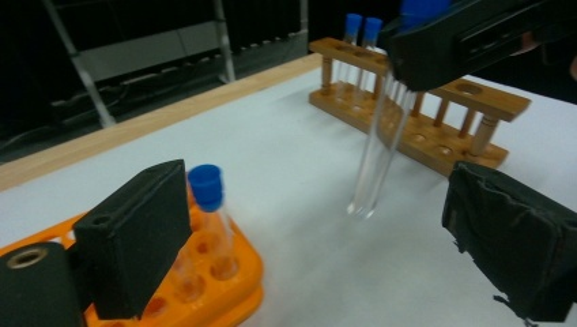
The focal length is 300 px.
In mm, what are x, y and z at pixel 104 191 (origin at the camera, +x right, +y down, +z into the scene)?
(-192, 28, 306)

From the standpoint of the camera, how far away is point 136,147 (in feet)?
1.19

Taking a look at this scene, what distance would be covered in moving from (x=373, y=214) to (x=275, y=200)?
0.302 feet

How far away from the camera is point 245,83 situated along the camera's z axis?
0.54 metres

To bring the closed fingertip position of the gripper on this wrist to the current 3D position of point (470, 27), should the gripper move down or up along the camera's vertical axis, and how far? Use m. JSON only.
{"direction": "up", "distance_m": 0.054}

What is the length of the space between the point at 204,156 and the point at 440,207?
253 millimetres

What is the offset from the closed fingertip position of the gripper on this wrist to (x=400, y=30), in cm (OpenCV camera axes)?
(3.5, -6.0, 0.3)

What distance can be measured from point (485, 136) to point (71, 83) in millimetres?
2172

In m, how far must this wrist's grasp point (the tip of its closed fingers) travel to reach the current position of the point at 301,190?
0.18

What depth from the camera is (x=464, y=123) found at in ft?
1.04

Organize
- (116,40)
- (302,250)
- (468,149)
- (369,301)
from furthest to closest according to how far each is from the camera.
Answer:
(116,40) > (468,149) > (302,250) > (369,301)

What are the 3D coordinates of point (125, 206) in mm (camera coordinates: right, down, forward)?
(-36, 9, 64)

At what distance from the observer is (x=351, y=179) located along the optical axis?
0.30m

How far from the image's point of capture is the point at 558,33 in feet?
0.32

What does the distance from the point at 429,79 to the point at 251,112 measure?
327mm

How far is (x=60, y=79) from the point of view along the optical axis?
1726 millimetres

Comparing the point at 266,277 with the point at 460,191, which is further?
the point at 266,277

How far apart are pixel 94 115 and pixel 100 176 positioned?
168.2cm

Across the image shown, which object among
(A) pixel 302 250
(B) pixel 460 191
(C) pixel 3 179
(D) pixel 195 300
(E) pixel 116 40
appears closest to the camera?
(B) pixel 460 191

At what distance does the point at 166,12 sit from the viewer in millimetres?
1765

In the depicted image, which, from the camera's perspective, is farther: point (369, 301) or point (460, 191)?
point (369, 301)

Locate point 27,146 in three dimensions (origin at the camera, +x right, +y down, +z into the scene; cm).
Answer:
(-132.5, -8.9, 148.9)

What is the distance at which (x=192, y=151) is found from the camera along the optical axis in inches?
13.83

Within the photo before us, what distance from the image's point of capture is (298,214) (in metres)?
0.27

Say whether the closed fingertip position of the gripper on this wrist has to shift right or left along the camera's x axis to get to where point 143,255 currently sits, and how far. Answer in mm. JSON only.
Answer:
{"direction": "left", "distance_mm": 43}

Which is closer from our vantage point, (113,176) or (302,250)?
(302,250)

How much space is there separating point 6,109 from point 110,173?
5.208ft
